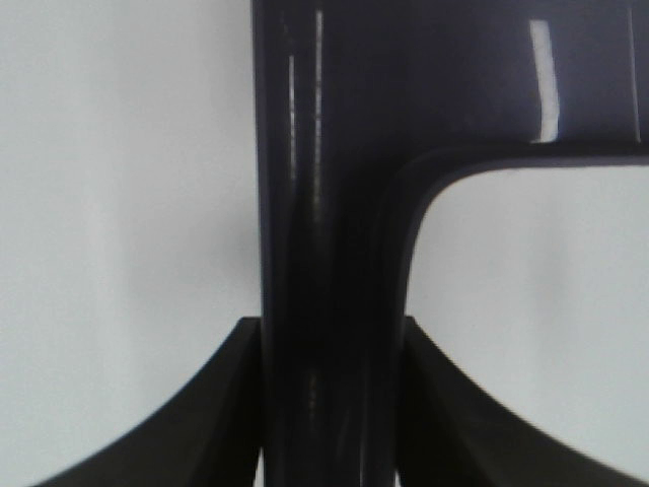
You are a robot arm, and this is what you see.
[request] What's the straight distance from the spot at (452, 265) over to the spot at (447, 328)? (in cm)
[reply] 2.8
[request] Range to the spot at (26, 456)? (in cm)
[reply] 21.2
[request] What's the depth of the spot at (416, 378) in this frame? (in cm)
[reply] 9.1
